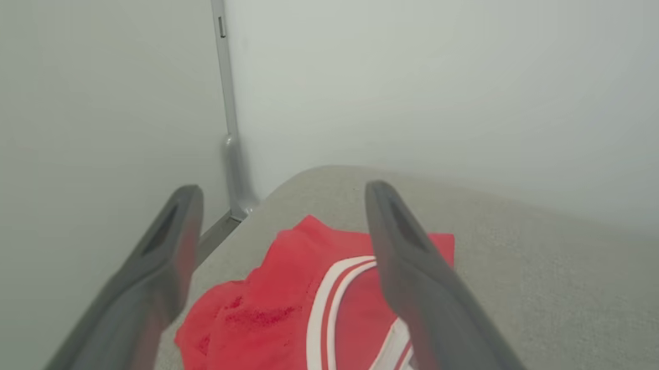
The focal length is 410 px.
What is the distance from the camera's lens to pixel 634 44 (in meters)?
0.485

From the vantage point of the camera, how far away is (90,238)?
57.4 centimetres

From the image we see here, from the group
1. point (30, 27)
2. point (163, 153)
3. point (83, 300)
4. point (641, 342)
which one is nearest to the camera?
point (641, 342)

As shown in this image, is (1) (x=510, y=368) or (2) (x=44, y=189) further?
(2) (x=44, y=189)

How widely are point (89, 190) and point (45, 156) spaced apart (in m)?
0.083

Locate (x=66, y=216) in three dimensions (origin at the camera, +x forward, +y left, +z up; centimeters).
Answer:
(53.0, 35.4, -4.3)

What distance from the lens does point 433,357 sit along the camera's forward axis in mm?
71

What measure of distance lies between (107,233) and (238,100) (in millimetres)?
342

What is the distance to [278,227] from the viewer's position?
43.6 centimetres

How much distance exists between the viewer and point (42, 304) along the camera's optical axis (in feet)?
1.740

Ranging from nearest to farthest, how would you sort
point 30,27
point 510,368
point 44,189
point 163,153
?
point 510,368, point 30,27, point 44,189, point 163,153

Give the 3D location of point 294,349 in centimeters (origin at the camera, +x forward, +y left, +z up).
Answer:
(24.0, 2.1, -9.5)

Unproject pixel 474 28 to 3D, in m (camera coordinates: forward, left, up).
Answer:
(0.548, -0.193, 0.209)

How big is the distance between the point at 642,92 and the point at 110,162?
2.300ft

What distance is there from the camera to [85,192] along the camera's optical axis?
0.546 meters

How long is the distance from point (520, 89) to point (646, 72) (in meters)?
0.138

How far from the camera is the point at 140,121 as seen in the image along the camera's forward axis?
599 millimetres

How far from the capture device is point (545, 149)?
0.587m

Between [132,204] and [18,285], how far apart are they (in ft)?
0.611

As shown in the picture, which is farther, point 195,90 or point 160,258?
point 195,90

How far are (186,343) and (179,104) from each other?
466mm

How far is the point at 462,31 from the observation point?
21.96 inches

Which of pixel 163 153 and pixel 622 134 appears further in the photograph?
pixel 163 153
